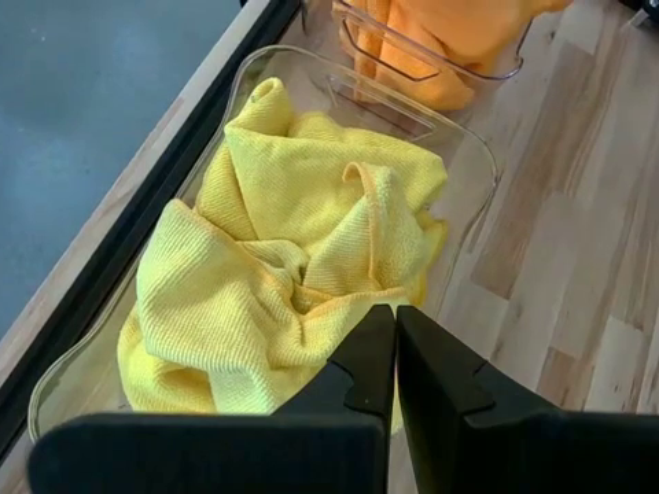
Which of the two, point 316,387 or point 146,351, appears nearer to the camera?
point 316,387

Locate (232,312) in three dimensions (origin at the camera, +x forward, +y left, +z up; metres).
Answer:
(0.220, 0.047, -0.032)

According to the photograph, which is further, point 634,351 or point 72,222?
point 72,222

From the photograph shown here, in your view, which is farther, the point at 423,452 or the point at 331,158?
the point at 331,158

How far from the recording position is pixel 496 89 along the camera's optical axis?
0.419m

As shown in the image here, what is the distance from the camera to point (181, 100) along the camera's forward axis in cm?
36.9

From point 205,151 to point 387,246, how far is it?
18.5 centimetres

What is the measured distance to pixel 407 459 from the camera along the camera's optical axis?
12.49 inches

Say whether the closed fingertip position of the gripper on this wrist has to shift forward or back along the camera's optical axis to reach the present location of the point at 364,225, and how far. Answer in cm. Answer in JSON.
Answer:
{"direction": "forward", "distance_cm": 13.4}

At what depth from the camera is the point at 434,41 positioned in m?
0.333

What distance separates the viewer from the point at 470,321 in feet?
1.153

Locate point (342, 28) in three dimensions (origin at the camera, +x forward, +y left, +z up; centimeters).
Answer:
(38.1, -1.2, 18.7)

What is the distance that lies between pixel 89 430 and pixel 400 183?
0.224 m

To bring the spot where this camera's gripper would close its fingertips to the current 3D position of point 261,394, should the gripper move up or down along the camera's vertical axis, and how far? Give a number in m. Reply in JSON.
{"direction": "down", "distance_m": 0.047}

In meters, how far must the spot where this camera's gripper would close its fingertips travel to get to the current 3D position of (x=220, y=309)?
0.134

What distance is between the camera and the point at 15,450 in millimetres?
289

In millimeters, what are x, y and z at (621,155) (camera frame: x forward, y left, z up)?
(417, -287, 90)

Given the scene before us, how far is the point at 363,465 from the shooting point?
1.36 inches

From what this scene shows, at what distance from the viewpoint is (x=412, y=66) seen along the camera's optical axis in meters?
0.351

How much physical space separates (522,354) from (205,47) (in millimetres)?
1326

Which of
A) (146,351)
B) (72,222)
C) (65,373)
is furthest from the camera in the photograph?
(72,222)

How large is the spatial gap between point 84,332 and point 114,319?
0.022 meters

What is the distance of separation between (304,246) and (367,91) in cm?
19.1

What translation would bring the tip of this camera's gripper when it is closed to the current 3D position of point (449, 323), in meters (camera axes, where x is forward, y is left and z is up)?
(0.241, -0.079, -0.041)

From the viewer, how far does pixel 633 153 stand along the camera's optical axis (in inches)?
16.54

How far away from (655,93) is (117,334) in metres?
0.553

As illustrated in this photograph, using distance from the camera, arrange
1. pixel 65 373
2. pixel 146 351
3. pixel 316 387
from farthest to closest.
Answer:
pixel 65 373 → pixel 146 351 → pixel 316 387
